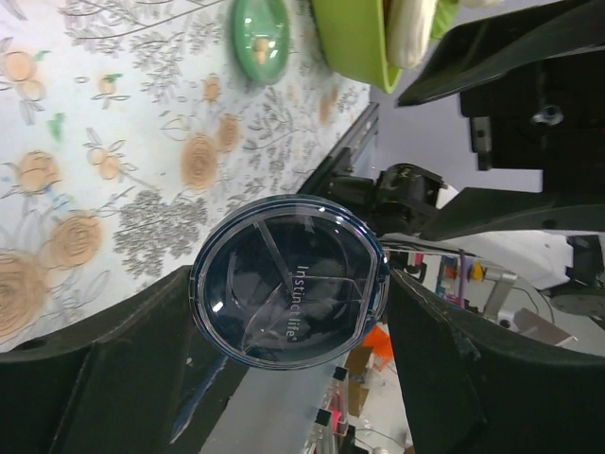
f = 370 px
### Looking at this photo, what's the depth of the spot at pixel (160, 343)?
approximately 10.5 cm

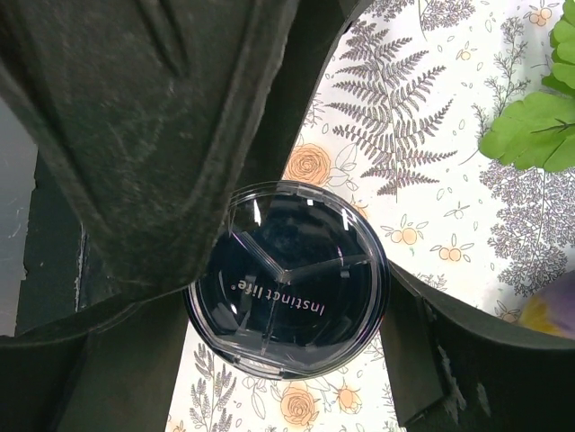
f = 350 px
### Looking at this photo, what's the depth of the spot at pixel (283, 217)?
approximately 12.6 cm

